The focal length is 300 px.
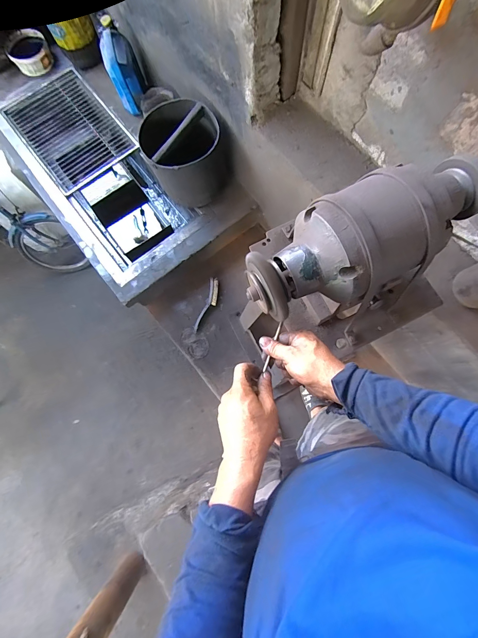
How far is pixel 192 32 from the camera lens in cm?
94.9

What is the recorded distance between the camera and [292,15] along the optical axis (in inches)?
31.01

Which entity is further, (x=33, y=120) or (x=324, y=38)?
(x=33, y=120)

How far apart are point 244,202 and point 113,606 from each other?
191.5cm

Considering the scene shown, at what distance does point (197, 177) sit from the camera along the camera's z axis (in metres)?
1.274

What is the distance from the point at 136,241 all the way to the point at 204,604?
1492 millimetres

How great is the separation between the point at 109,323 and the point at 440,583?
2.284 meters

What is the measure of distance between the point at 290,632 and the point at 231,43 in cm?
116.8

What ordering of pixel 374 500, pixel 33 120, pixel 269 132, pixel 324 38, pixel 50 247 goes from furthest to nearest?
pixel 50 247
pixel 33 120
pixel 269 132
pixel 324 38
pixel 374 500

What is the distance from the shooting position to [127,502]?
1921 mm

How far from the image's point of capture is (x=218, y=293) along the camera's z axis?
1.398 metres

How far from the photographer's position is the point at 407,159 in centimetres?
83.7

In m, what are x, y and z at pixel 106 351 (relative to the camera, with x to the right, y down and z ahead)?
(-0.971, 0.240, 2.211)

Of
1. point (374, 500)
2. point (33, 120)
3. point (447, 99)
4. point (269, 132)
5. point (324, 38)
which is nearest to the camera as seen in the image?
point (374, 500)

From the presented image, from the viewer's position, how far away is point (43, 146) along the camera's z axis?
60.18 inches

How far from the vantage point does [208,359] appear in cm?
135.4

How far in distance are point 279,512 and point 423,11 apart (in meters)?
0.704

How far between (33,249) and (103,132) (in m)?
0.998

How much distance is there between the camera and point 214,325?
54.58 inches

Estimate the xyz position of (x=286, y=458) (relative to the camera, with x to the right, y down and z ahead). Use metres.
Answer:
(0.084, 0.249, 0.537)

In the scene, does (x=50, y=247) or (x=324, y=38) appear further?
(x=50, y=247)

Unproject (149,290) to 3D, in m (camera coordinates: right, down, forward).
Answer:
(-0.390, -0.122, 1.306)

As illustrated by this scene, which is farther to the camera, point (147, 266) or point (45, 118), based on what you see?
point (45, 118)
